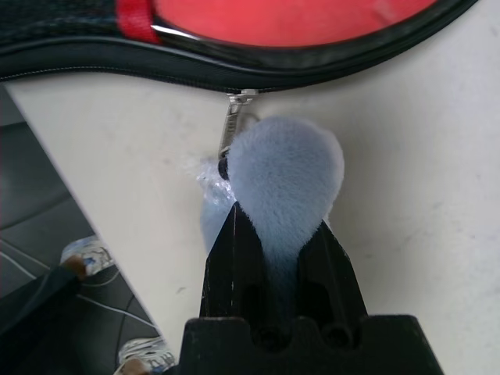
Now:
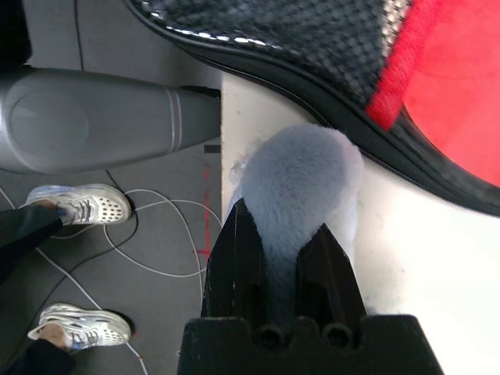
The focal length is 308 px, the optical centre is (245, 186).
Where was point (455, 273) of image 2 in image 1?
hidden
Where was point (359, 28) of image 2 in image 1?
out of view
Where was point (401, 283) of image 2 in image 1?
hidden
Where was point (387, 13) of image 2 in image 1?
out of view
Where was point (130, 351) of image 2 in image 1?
hidden
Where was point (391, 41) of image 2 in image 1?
out of view
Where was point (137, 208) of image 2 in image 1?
hidden
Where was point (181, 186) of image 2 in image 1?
hidden
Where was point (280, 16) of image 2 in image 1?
out of view
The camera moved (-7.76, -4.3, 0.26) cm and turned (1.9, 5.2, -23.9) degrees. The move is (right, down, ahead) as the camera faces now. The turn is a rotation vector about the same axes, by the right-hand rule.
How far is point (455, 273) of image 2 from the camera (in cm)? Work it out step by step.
In image 1: hidden, so can't triangulate
Estimated depth ~ 14.8 cm
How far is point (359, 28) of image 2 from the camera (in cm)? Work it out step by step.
In image 1: out of view, so can't triangulate
Estimated depth ~ 11.4 cm
